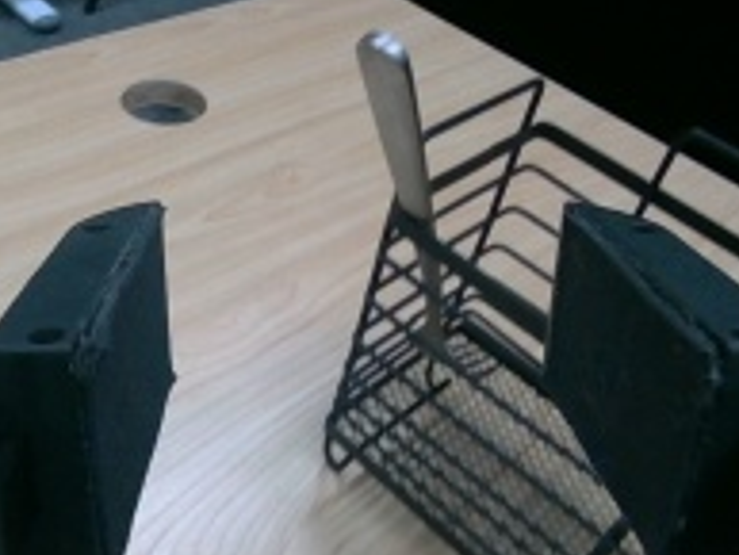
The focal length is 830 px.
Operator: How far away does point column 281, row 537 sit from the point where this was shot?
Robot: 29.0 cm
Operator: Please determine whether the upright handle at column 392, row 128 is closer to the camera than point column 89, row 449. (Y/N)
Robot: N
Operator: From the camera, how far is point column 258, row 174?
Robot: 44.9 cm
